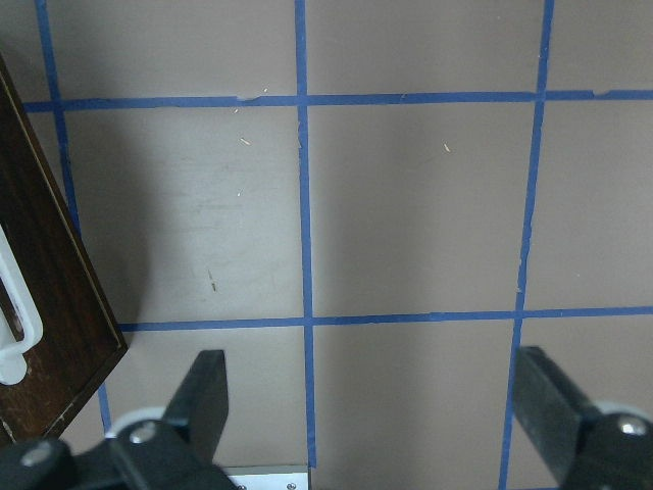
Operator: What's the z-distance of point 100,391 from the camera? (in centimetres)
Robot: Approximately 54.3 cm.
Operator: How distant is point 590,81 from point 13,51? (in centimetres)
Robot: Around 55.7 cm.
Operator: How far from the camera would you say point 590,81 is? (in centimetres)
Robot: About 47.6 cm.
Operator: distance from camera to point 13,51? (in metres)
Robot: 0.444 m from the camera.
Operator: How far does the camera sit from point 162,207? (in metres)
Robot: Its depth is about 0.492 m.
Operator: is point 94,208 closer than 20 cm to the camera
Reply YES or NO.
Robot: NO
